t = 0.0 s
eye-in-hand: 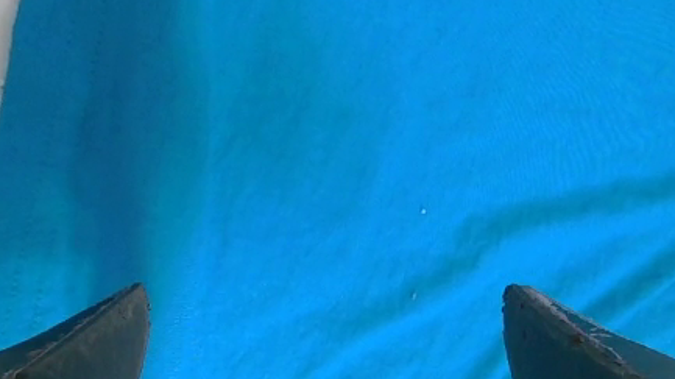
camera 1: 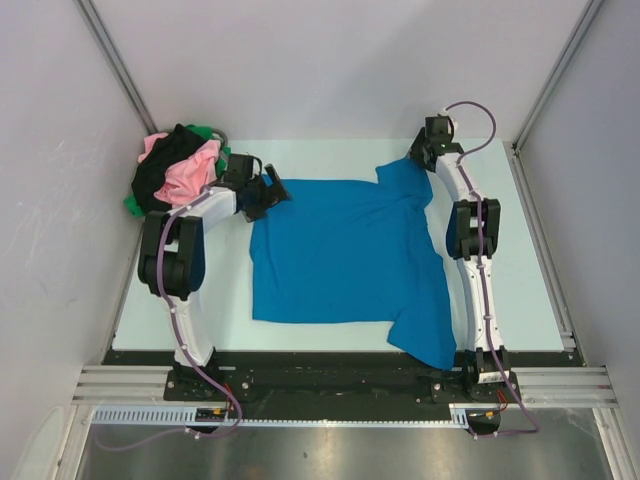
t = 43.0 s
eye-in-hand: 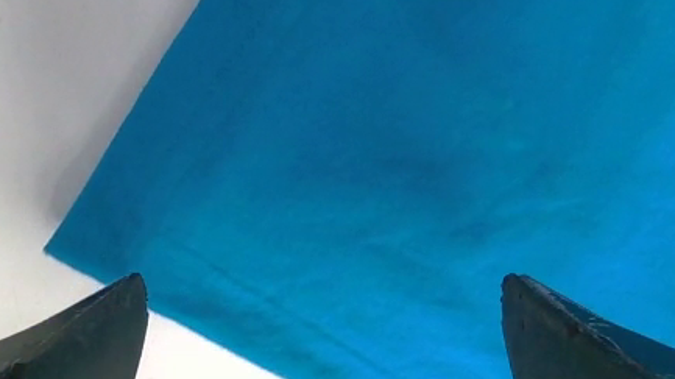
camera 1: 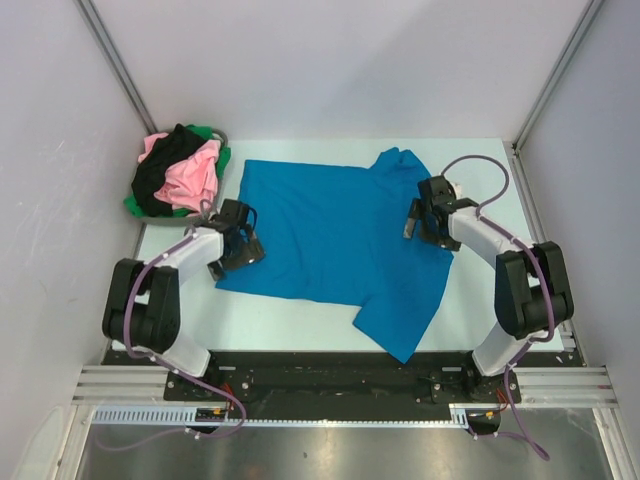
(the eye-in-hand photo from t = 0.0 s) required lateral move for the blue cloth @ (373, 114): right
